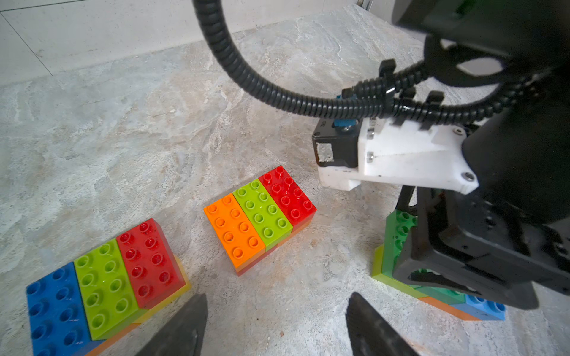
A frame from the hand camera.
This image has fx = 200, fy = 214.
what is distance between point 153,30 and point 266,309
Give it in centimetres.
49.7 cm.
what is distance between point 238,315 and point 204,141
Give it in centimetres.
20.8 cm.
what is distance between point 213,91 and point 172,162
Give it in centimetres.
14.6 cm.
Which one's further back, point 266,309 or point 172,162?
Point 172,162.
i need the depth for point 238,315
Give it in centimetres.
18.1 cm.
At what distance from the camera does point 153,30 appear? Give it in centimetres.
38.7 cm.
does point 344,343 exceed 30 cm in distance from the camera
No.
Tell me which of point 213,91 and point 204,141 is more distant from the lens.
Point 213,91.
